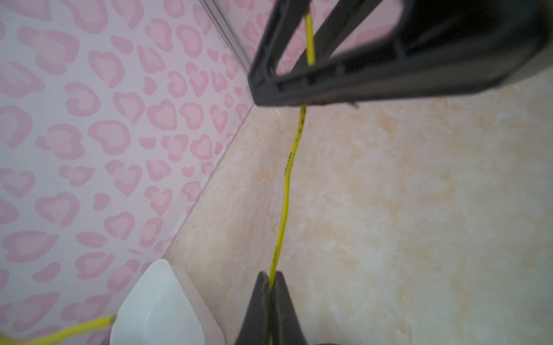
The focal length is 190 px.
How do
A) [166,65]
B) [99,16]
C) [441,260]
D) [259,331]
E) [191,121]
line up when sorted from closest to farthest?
[259,331] < [441,260] < [99,16] < [166,65] < [191,121]

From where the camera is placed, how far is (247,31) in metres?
0.57

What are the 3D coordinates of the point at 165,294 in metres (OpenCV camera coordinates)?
(-0.234, 0.258, 0.438)

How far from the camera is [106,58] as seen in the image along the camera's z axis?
0.40 meters

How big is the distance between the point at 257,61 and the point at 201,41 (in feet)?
1.87

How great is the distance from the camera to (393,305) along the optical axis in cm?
24.7

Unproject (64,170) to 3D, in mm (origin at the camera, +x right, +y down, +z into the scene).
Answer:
(-398, -4, 375)

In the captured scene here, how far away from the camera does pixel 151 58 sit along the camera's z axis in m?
0.46

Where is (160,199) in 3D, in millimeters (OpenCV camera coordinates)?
(-287, 67, 514)

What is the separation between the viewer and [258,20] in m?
0.53

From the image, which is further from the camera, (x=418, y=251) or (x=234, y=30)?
(x=234, y=30)

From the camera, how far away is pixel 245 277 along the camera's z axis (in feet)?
1.20

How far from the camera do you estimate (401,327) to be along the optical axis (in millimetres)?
234

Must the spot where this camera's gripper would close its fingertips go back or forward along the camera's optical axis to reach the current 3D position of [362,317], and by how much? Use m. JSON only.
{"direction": "forward", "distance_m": 0.162}

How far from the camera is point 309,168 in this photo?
1.372 ft

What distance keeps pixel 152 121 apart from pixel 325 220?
17.84 inches

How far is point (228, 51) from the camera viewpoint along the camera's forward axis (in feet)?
1.98

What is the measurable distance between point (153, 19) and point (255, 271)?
1.860ft

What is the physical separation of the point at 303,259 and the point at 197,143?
42.2cm

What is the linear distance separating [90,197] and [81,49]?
0.902 ft

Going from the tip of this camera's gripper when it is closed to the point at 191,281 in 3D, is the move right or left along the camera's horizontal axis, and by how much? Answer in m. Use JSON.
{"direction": "left", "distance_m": 0.169}

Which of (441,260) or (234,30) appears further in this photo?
(234,30)

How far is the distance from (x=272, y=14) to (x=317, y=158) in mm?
365

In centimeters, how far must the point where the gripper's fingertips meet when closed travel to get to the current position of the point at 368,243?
25.6

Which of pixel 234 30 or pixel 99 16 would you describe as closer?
pixel 99 16

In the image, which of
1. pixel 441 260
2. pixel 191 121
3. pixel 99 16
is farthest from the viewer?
pixel 191 121

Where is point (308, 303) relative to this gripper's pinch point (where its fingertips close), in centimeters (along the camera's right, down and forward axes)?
(6.0, 13.6, 20.0)
